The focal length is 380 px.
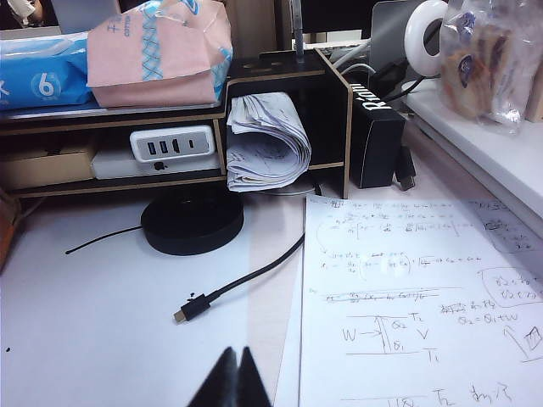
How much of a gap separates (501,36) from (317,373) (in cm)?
36.2

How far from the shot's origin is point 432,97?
1.651ft

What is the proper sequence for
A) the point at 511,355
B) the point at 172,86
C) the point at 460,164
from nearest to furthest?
the point at 511,355
the point at 172,86
the point at 460,164

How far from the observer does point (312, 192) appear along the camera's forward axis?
17.07 inches

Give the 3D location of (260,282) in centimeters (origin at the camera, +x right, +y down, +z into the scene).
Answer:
(-1.3, 6.6, 31.6)

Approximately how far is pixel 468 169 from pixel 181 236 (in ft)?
1.073

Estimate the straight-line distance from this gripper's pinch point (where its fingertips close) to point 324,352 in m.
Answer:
0.175

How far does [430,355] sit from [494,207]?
0.672 ft

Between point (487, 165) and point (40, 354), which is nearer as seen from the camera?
point (40, 354)

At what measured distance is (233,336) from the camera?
0.893 feet

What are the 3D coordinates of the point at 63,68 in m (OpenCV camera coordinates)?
(-0.188, -0.118, 0.342)

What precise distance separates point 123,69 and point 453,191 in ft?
1.140

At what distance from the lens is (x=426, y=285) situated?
30.1 centimetres

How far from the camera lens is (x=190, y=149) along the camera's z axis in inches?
14.80

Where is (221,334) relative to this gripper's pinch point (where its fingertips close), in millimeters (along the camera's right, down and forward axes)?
(-30, 57, 178)

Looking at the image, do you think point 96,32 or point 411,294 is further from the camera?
point 96,32

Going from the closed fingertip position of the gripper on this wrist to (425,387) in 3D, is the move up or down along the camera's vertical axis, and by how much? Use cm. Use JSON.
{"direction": "down", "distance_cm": 7.3}

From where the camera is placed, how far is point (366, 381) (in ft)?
0.770

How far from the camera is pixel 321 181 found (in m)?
0.447

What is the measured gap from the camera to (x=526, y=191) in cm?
31.2

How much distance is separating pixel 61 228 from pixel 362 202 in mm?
316

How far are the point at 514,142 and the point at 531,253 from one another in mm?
120

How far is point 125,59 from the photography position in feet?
1.080

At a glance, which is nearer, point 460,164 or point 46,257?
point 46,257

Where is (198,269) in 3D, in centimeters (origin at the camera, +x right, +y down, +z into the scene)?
(-6.8, 5.8, 33.5)

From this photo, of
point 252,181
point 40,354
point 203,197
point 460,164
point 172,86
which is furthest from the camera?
point 460,164

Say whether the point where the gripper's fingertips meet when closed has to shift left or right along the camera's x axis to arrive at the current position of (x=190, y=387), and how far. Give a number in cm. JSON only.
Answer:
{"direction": "left", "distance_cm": 4.4}
